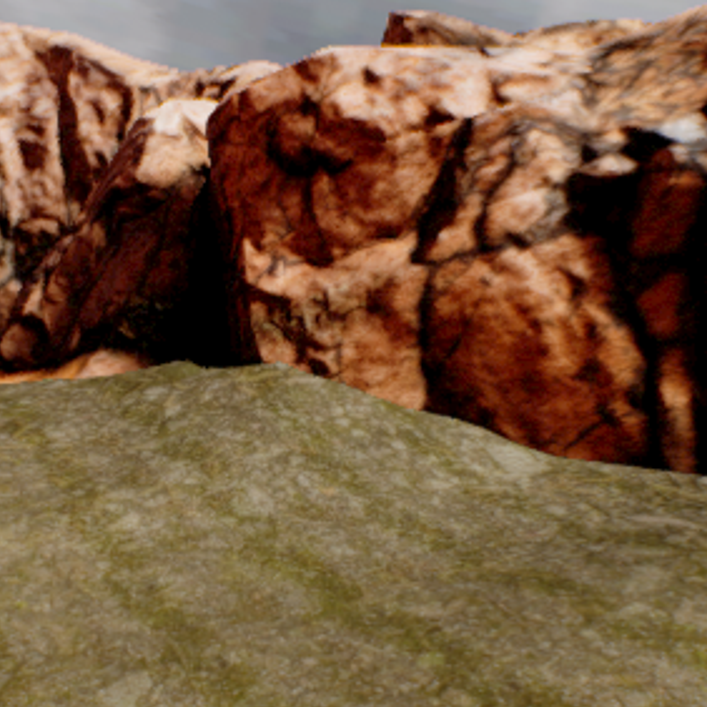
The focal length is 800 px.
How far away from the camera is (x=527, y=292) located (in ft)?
77.0

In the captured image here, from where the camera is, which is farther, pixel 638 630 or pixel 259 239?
pixel 259 239

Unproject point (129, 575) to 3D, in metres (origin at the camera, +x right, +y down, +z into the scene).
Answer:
(-4.35, 4.29, 14.72)

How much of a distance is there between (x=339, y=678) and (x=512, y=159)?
682 inches

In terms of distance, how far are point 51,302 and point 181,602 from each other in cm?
2463

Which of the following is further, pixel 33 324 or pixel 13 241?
pixel 13 241

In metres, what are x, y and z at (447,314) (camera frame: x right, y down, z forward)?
(2.56, -1.03, 23.85)

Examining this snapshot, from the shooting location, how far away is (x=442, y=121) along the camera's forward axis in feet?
88.6

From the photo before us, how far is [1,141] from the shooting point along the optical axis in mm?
51497

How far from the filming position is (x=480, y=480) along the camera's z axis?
20951 mm

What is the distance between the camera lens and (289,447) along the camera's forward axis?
20854 millimetres

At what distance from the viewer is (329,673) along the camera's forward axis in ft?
38.9

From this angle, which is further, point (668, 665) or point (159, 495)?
point (159, 495)

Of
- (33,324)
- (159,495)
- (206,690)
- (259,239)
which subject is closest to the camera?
(206,690)

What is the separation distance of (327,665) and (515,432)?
12662 mm

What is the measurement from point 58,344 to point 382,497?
2002 centimetres

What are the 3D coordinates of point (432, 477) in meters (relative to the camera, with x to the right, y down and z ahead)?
(1.91, 3.24, 20.72)

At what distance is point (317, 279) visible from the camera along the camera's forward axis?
2611 cm

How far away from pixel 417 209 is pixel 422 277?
267cm

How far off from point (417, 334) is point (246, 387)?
5.26 m

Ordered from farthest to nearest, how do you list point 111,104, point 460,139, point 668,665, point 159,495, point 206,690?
point 111,104 > point 460,139 > point 159,495 > point 668,665 > point 206,690

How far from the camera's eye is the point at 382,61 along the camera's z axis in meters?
27.4

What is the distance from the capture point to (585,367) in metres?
22.9
